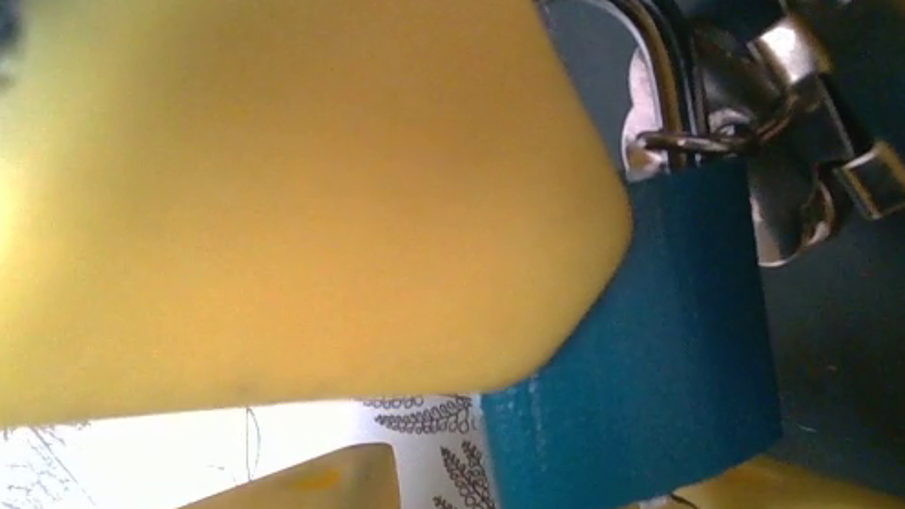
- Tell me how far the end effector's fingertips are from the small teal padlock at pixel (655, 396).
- approx. 2in
